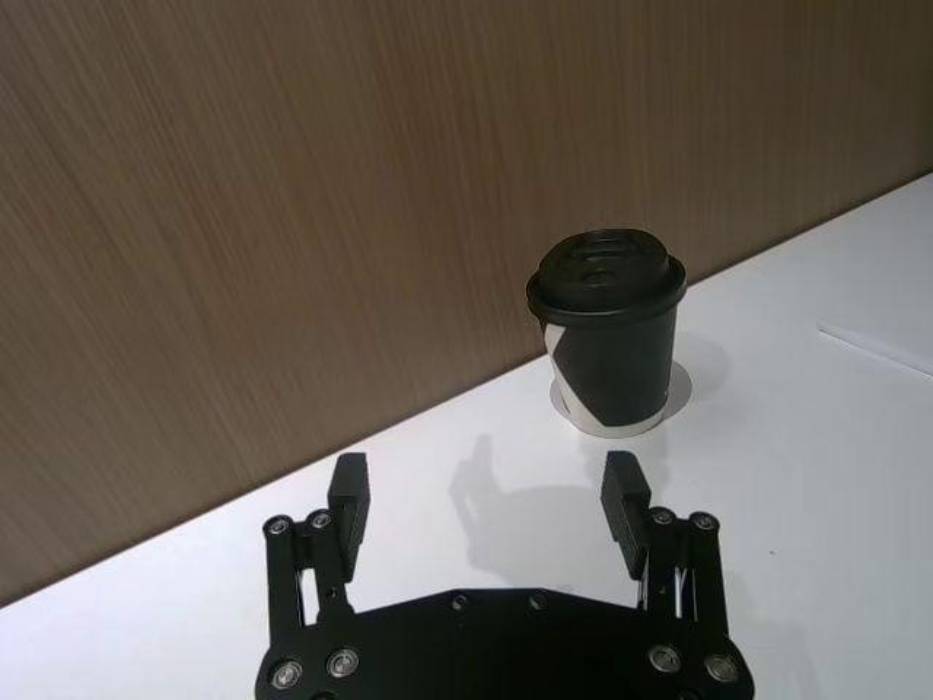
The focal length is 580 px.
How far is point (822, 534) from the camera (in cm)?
26.8
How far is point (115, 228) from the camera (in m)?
0.297
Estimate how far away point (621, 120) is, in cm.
40.9
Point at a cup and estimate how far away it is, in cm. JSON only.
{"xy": [607, 288], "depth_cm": 29.6}
